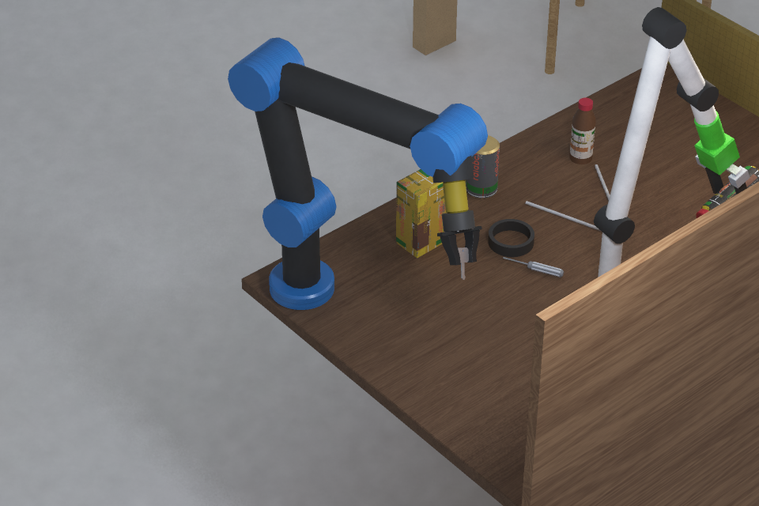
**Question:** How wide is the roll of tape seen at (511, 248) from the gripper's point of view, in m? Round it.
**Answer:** 0.1

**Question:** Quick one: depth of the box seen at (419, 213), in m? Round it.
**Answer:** 3.6

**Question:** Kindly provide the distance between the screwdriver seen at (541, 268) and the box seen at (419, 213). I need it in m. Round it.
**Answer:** 0.3

